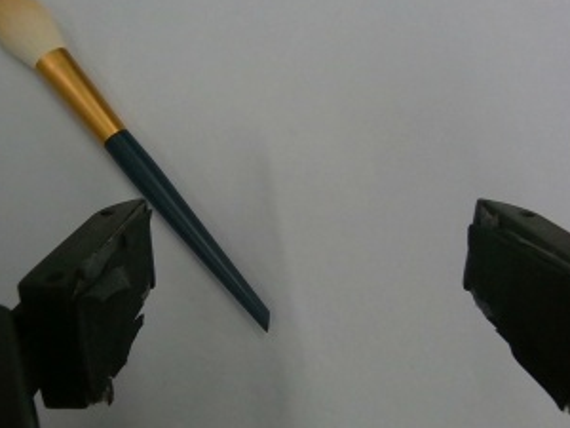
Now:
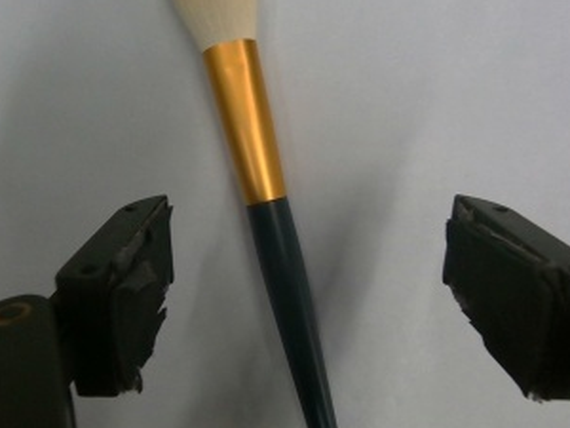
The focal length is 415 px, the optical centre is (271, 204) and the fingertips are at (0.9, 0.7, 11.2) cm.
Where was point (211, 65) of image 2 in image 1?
[44, 73]
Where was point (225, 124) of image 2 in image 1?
[68, 103]
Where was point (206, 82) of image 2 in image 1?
[47, 87]
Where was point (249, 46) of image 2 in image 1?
[63, 52]
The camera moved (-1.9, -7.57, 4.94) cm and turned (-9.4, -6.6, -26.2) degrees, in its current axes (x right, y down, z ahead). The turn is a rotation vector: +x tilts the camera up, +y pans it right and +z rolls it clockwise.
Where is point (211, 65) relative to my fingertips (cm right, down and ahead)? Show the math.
Same point in image 1: (44, 73)
Lens distortion: small
Without the rotation = (44, 73) rotated by (9.4, 6.6, 26.2) degrees = (183, -79)
Disparity in y = -79 − 65 = -144 px
Pixels from centre = -79 − 204 = -283 px
Depth = (focal length × move down − pixels from centre × move ahead) / disparity = (415 × (-7.57) − (-283) × 4.94) / (-144) = (-3141.55 − (-1398.02)) / (-144) = -1743.53 / (-144) = 12.1 cm
Right of the camera = (x − centre x) × depth / focal length = (211 − 271) × 12.1 / 415 = -1.7 cm
Down from the camera = (y − centre y) × depth / focal length = (65 − 204) × 12.1 / 415 = -4.1 cm
From the fingertips = (right, down, depth) − fingertips = (-1.7, -4.1, 12.1) − (0.9, 0.7, 11.2) = (-2.6, -4.8, 0.9) cm
Between the fingers? no
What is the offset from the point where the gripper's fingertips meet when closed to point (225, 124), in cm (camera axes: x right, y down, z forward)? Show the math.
Same point in image 1: (68, 103)
Lens distortion: small
Without the rotation = (68, 103) rotated by (9.4, 6.6, 26.2) degrees = (192, -38)
Disparity in y = -38 − 124 = -162 px
Pixels from centre = -38 − 204 = -242 px
Depth = (focal length × move down − pixels from centre × move ahead) / disparity = (415 × (-7.57) − (-242) × 4.94) / (-162) = (-3141.55 − (-1195.48)) / (-162) = -1946.07 / (-162) = 12.0 cm
Right of the camera = (x − centre x) × depth / focal length = (225 − 271) × 12.0 / 415 = -1.3 cm
Down from the camera = (y − centre y) × depth / focal length = (124 − 204) × 12.0 / 415 = -2.3 cm
From the fingertips = (right, down, depth) − fingertips = (-1.3, -2.3, 12.0) − (0.9, 0.7, 11.2) = (-2.2, -3.0, 0.8) cm
Between the fingers? no
